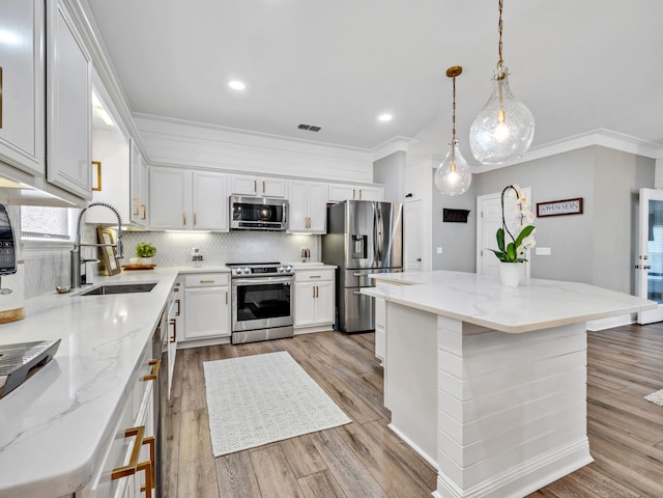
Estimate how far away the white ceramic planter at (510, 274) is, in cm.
218.9
